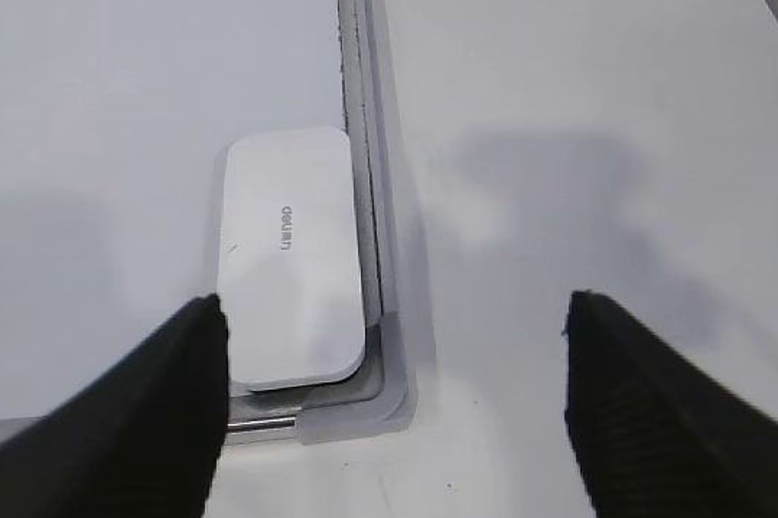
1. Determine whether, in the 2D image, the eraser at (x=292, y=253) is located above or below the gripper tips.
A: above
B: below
A: above
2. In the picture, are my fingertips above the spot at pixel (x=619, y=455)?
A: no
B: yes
B: yes
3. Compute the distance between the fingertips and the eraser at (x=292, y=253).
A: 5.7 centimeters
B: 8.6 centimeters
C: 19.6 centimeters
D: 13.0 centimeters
C: 19.6 centimeters
